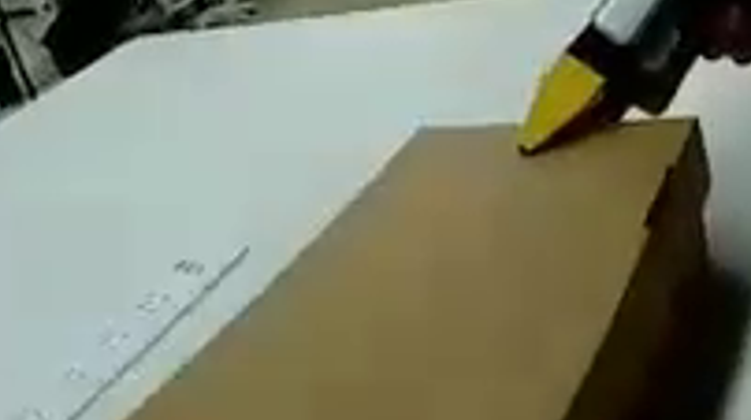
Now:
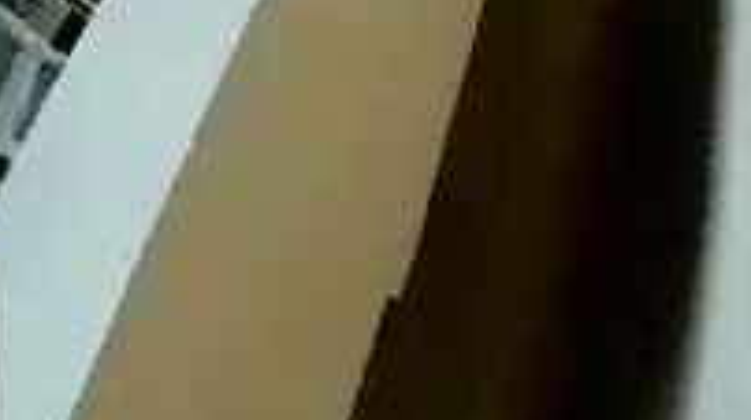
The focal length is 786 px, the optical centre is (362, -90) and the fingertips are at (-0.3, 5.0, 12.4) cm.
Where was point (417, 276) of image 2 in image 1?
out of view
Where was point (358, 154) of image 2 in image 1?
[470, 401]
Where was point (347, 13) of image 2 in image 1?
[466, 271]
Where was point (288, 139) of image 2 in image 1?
[381, 357]
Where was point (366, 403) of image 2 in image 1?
out of view
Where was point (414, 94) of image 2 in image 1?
[539, 372]
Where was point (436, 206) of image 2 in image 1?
out of view
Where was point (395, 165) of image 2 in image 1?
out of view
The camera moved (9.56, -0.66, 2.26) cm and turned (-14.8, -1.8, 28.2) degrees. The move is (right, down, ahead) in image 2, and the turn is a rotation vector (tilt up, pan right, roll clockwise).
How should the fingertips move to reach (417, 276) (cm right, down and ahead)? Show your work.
Match in image 1: out of view, so can't triangulate
Estimated depth ~ 17.2 cm
Right of the camera ~ 1.3 cm
Down from the camera ~ 8.7 cm
Offset = (right, down, depth) - fingertips = (1.3, 8.7, 17.2) - (-0.3, 5.0, 12.4) = (1.6, 3.7, 4.8) cm
Would closing now pinch that exact spot? no
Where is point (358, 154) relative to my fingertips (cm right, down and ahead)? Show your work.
Match in image 1: (470, 401)
Lens distortion: too large to triangulate
Estimated depth ~ 21.8 cm
Right of the camera ~ -0.1 cm
Down from the camera ~ 7.0 cm
Offset = (right, down, depth) - fingertips = (-0.1, 7.0, 21.8) - (-0.3, 5.0, 12.4) = (0.2, 2.0, 9.4) cm
Would closing now pinch that exact spot? no
